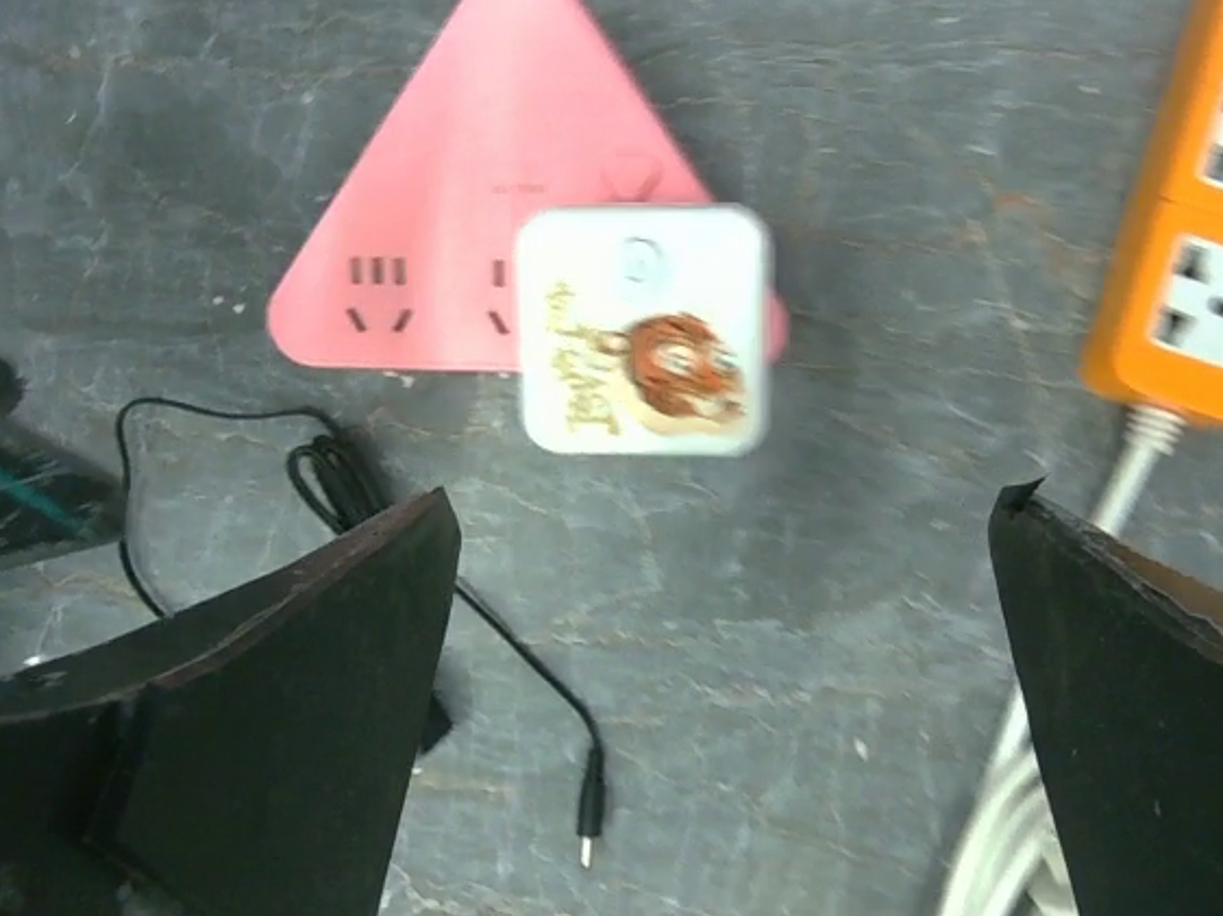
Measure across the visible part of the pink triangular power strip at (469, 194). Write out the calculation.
Actual size ≈ 12.7 cm
Edge pixels: (288, 354), (620, 63)
Size in pixels = √((620 − 288)² + (354 − 63)²) = 441 px
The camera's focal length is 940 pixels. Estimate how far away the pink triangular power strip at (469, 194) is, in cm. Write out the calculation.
Distance from the camera = focal length × actual size ÷ size in pixels = 940 × 12.7 ÷ 441 = 27.1 cm
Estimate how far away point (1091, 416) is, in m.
0.298
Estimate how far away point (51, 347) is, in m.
0.305
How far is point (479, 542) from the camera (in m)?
0.301
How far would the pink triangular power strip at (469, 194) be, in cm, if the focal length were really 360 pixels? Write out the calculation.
Distance from the camera = focal length × actual size ÷ size in pixels = 360 × 12.7 ÷ 441 = 10.4 cm
